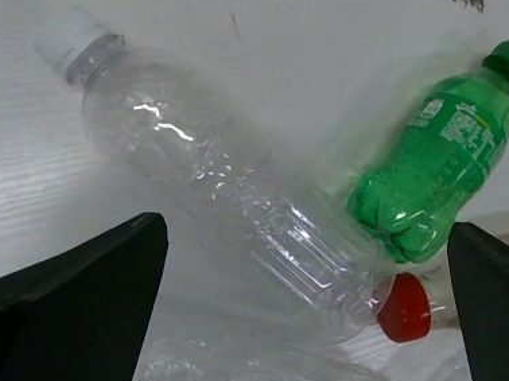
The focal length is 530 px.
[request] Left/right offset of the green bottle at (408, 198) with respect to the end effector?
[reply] 5 cm to the right
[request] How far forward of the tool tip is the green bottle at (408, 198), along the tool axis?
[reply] 9 cm
